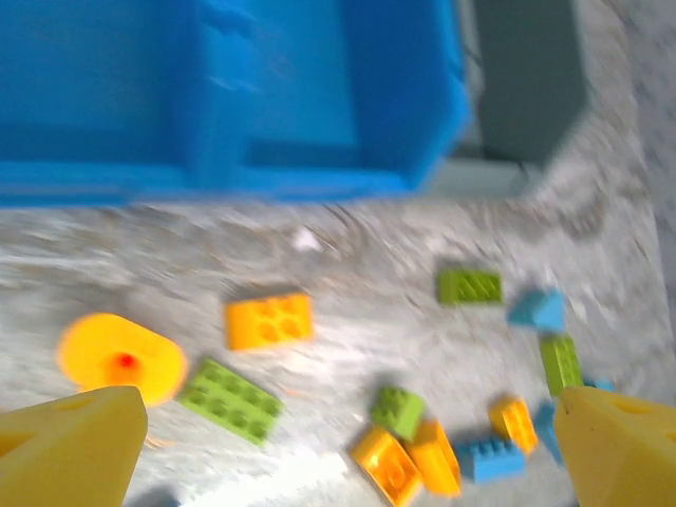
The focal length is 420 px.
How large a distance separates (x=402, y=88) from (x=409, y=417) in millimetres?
250

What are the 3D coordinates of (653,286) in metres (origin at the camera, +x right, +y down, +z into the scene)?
(0.447, 0.047, 0.591)

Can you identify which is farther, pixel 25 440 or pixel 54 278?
pixel 54 278

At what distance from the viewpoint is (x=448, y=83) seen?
279 millimetres

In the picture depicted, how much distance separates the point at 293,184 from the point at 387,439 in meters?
0.202

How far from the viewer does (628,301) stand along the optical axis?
55.2 centimetres

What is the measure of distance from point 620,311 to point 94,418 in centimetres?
61.9

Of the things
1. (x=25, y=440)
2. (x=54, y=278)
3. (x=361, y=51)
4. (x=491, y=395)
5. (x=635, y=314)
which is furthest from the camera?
(x=635, y=314)

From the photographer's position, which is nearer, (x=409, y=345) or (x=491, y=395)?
(x=409, y=345)

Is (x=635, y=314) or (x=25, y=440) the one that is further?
(x=635, y=314)

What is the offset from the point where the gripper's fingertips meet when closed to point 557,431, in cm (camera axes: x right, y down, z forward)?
(4.7, 0.5, 0.0)

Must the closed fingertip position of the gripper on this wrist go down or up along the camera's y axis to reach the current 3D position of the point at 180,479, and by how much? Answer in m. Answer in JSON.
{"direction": "down", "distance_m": 0.105}

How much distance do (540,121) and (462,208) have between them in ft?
0.352

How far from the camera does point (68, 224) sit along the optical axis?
24.2 centimetres

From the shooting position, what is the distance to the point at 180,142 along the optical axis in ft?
0.808

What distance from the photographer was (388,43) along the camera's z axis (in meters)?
0.328

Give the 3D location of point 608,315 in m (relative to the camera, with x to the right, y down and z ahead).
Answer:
(0.338, 0.078, 0.523)

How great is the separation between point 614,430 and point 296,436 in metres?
0.258

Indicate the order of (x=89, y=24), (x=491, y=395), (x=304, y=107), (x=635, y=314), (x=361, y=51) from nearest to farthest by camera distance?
1. (x=89, y=24)
2. (x=304, y=107)
3. (x=361, y=51)
4. (x=491, y=395)
5. (x=635, y=314)

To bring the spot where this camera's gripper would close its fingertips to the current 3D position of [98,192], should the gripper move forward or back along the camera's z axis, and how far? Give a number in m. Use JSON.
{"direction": "forward", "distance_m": 0.119}

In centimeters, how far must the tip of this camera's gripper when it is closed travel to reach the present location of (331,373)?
23.1

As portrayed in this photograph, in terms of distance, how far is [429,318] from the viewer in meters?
0.373

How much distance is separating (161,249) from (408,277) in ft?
0.665

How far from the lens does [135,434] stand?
0.297 ft

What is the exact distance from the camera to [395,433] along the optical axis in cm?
31.1

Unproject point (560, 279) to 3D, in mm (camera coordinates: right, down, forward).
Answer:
(253, 29, 480)

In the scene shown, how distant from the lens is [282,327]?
0.930ft
